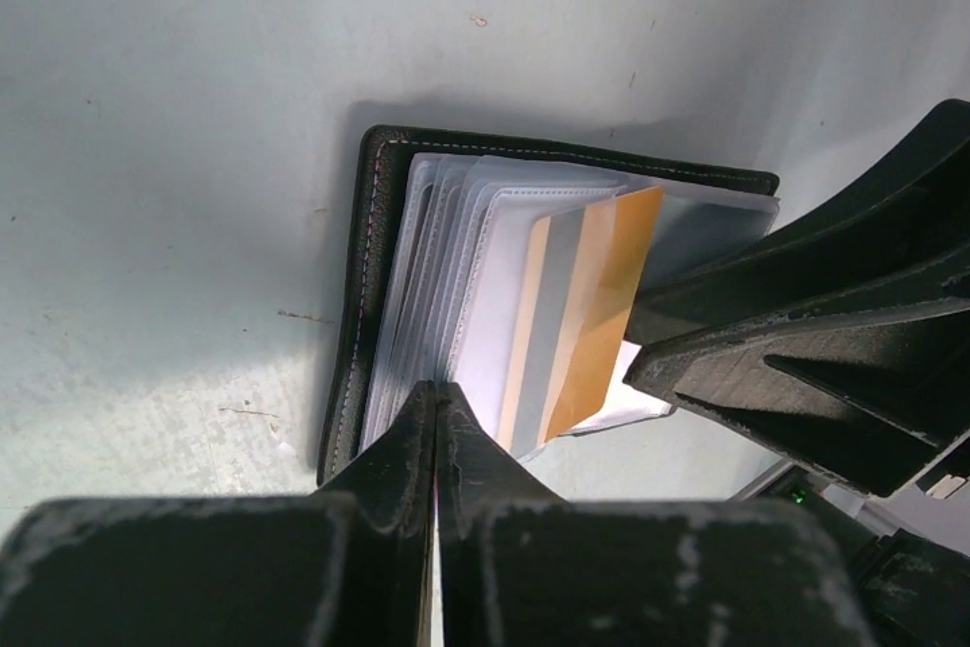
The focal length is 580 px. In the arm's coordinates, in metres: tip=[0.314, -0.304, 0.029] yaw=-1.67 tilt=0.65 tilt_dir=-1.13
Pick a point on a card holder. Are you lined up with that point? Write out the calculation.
Card holder: at (394, 144)
Going straight down, the gripper lands at: (395, 355)
Error right in the image ≈ 0.000 m
Error up in the image ≈ 0.060 m
Image right, in the arm's axes = (cos(yaw), sin(yaw)) = (cos(-1.67), sin(-1.67)) = (-0.099, -0.995)
Image up, in the arm's axes = (-sin(yaw), cos(yaw)) = (0.995, -0.099)
Move = error right × image right + error up × image up = 0.000 × (-0.099, -0.995) + 0.060 × (0.995, -0.099) = (0.060, -0.006) m
Target = tip + move = (0.314, -0.304) + (0.060, -0.006) = (0.374, -0.310) m
Length of the move = √(0.060² + (-0.006)²) = 0.060 m
Lined up (within 0.02 m)? 0.060 ≥ 0.02, so no
